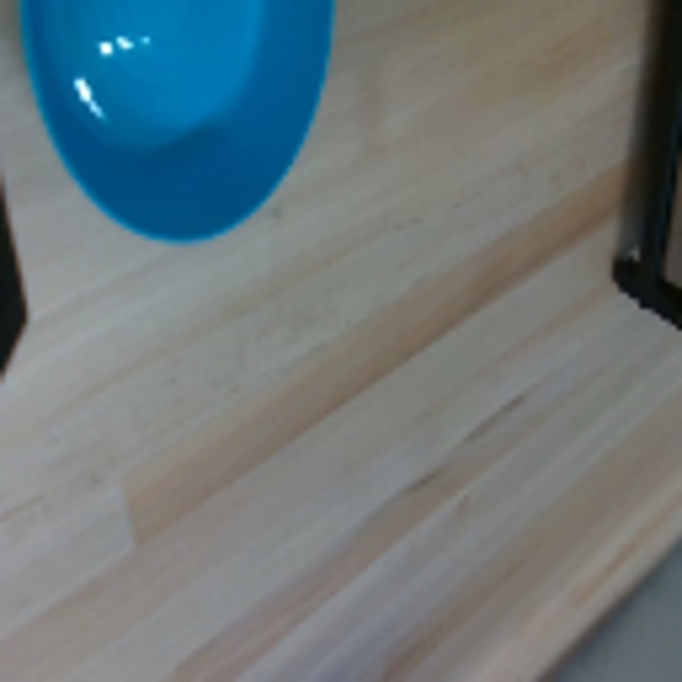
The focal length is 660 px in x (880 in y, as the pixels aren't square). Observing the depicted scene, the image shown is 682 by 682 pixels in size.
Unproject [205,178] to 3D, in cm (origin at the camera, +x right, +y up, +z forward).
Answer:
(-6.1, 5.4, 29.3)

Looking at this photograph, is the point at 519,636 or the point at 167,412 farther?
the point at 519,636

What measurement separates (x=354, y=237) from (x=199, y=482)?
0.444 ft

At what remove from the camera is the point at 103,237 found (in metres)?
0.302

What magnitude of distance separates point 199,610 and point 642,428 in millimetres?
443

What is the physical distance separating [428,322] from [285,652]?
0.652ft

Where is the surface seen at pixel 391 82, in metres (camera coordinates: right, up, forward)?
(0.026, 0.101, 0.347)

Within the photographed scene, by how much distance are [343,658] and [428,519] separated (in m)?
0.101

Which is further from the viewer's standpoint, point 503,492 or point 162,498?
point 503,492

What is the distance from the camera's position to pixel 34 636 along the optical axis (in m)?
0.348

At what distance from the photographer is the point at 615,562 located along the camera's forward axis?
698 mm

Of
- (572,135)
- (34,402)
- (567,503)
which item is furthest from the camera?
(567,503)

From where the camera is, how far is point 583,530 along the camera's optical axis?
2.093 ft

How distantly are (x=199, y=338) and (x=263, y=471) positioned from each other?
8.3 centimetres

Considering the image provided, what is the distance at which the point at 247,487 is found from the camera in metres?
0.392

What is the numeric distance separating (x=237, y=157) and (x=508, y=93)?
0.596 feet

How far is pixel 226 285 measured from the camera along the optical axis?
34.1 centimetres

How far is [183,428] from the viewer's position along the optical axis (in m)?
0.356

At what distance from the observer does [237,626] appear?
1.397 feet

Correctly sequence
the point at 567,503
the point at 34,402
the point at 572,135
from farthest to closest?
the point at 567,503 → the point at 572,135 → the point at 34,402

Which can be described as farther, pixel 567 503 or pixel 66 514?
pixel 567 503

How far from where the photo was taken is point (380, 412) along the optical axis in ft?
1.400

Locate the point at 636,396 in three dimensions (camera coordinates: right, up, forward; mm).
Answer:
(269, -39, 606)
